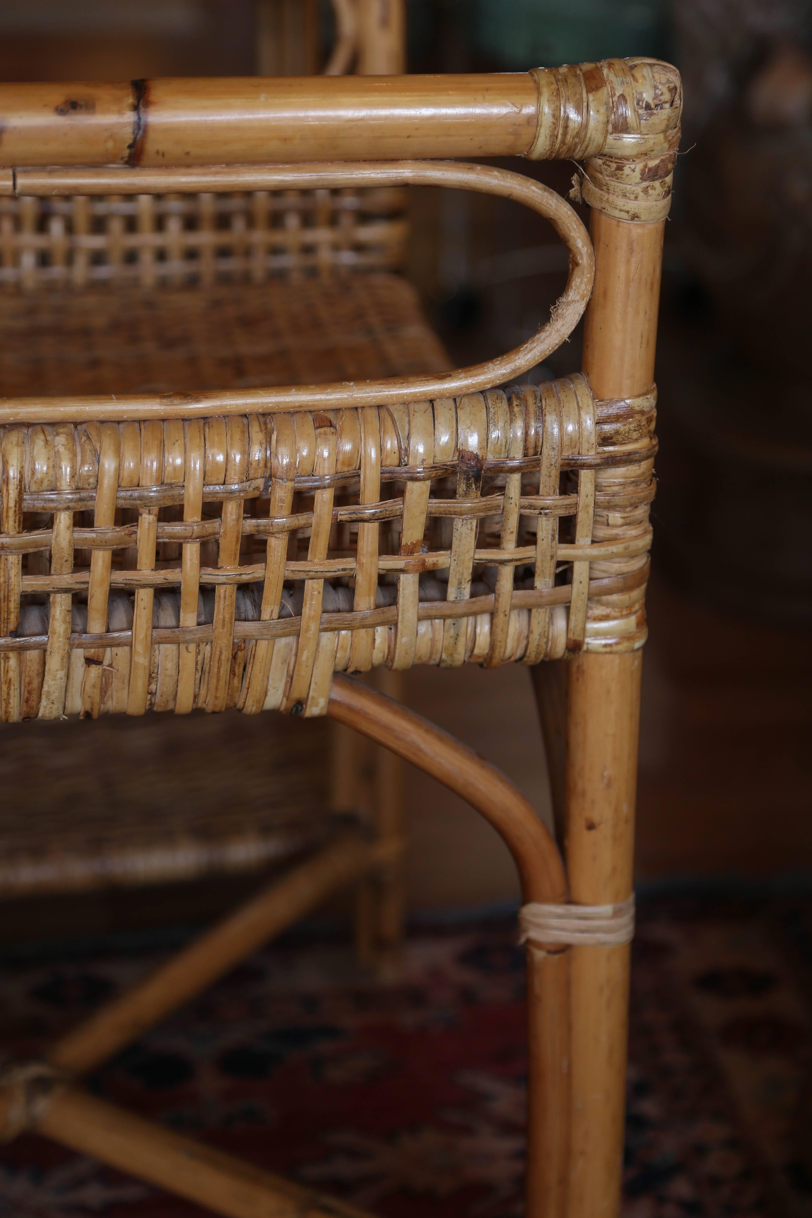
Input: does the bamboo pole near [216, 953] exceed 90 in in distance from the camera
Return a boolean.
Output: false
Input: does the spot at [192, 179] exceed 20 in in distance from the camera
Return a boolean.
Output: true
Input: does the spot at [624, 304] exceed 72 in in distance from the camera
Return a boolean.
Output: false
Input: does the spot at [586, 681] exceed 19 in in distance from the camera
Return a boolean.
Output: true
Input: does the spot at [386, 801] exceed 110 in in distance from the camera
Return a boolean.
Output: false
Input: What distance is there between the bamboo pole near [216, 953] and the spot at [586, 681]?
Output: Roughly 19.1 in in a straight line.
